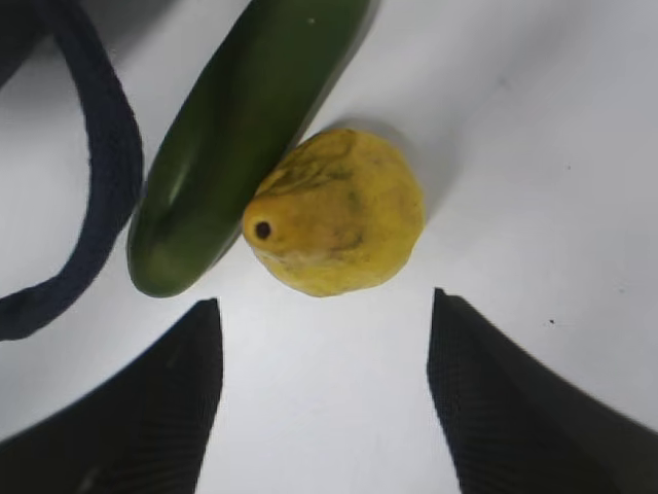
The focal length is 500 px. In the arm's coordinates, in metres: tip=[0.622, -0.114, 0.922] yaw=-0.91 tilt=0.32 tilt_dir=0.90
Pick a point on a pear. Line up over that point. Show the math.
Pear: pixel (340, 210)
Going straight down, the gripper lands at: (336, 276)
Gap right in the image ≈ 0.002 m
Gap up in the image ≈ 0.025 m
Image right, in the arm's axes = (cos(yaw), sin(yaw)) = (cos(-0.91), sin(-0.91)) = (0.614, -0.790)
Image up, in the arm's axes = (-sin(yaw), cos(yaw)) = (0.790, 0.614)
Move = gap right * image right + gap up * image up = 0.002 * (0.614, -0.790) + 0.025 * (0.790, 0.614) = (0.021, 0.014) m
New position = tip + move = (0.622, -0.114) + (0.021, 0.014) = (0.643, -0.100) m
Distance to move = sqrt(0.021^2 + 0.014^2) = 0.025 m
Already lined up (within 0.02 m)? 0.025 >= 0.02, so no
